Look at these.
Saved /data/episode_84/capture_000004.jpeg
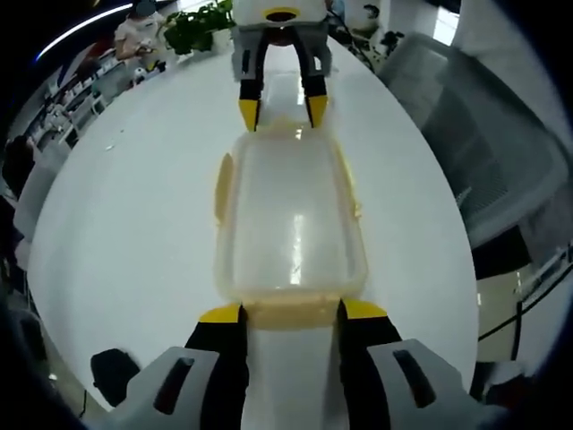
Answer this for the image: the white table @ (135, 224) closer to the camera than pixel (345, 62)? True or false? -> True
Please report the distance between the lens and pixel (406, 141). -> I'd say 20.9 cm.
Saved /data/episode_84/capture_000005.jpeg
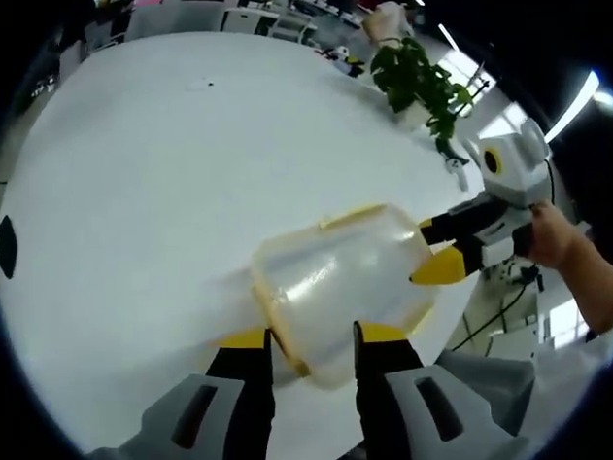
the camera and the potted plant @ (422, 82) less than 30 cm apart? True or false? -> False
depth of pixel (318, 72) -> Its depth is about 51.3 cm.
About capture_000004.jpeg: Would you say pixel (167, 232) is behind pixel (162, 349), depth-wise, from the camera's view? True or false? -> True
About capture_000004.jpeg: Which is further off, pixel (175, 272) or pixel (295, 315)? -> That's pixel (175, 272).
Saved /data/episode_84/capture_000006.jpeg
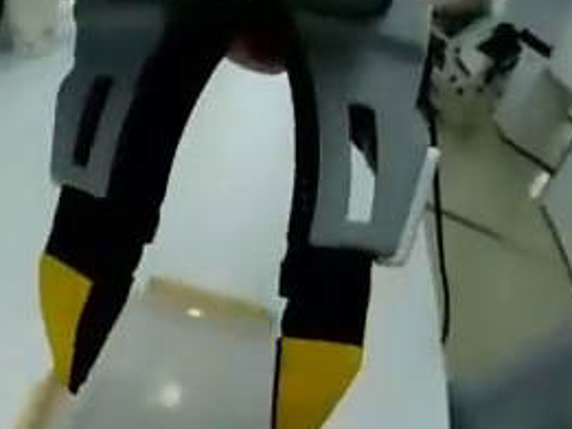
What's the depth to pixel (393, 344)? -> Around 32.9 cm.
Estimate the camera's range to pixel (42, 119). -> About 41.2 cm.
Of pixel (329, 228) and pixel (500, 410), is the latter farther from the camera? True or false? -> True
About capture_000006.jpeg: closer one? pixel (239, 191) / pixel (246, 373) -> Pixel (246, 373) is in front.
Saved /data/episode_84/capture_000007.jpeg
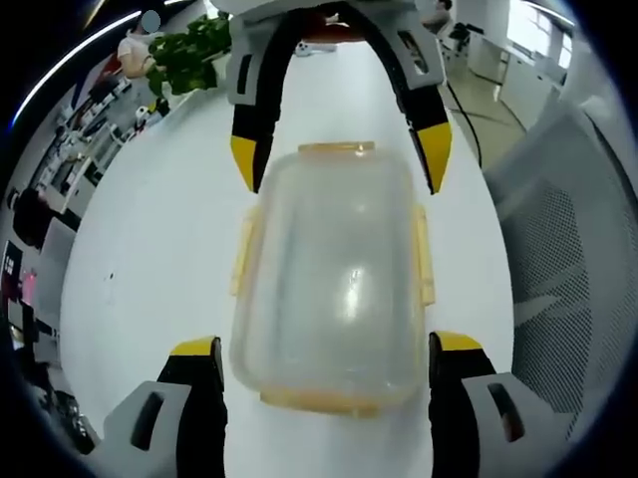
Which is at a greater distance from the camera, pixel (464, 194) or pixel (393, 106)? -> I think pixel (393, 106).
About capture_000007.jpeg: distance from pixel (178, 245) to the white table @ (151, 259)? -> My estimate is 6.5 cm.
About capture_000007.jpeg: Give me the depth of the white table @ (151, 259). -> It's about 23.0 cm away.
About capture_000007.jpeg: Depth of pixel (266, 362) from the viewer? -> Maybe 15.8 cm.
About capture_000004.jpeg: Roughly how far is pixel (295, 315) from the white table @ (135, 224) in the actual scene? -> They're about 19.0 cm apart.
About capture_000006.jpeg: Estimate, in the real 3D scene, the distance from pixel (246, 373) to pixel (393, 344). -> Just about 12.1 cm.
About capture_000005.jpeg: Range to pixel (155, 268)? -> Looks like 14.7 cm.
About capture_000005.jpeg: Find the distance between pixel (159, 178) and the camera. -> Maybe 18.2 cm.
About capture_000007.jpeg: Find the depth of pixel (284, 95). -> 35.3 cm.
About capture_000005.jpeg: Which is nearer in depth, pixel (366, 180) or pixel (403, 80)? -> Going with pixel (366, 180).
